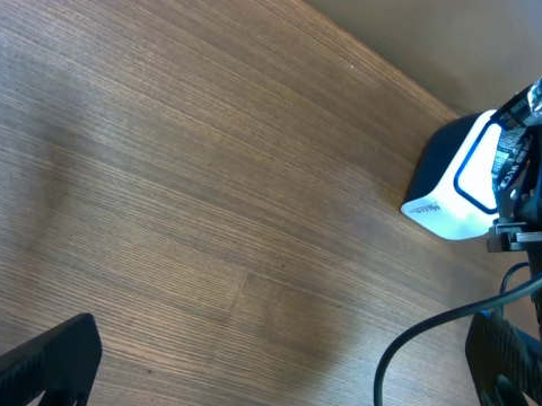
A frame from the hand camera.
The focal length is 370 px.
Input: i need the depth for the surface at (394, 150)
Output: About 41.3 centimetres from the camera.
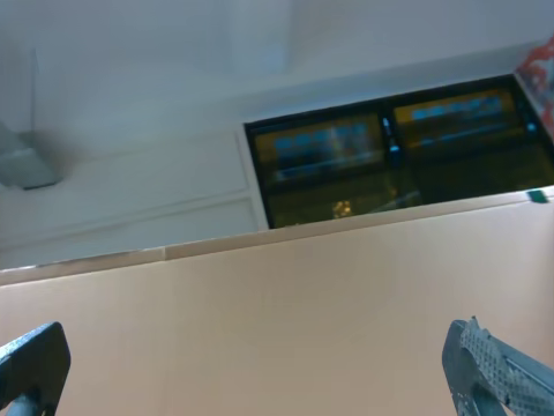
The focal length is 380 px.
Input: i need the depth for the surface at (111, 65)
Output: About 227.0 centimetres from the camera.
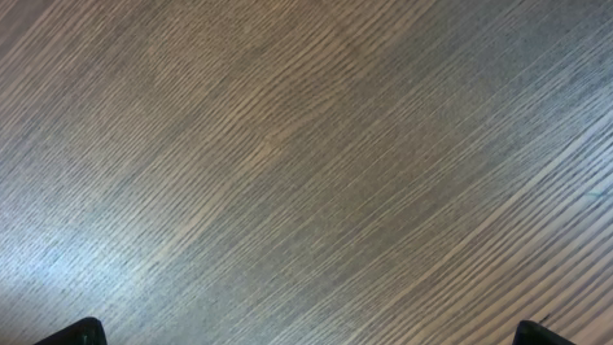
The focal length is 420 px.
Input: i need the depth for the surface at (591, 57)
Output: About 24.9 centimetres from the camera.
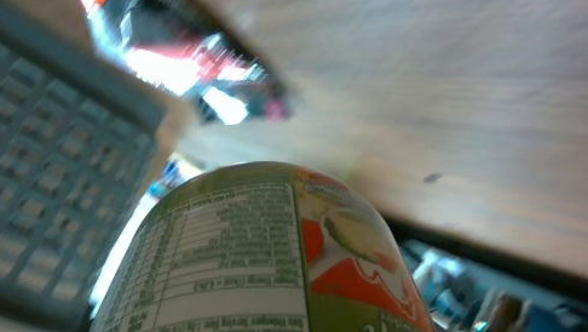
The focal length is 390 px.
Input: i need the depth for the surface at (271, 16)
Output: About 17.4 centimetres from the camera.
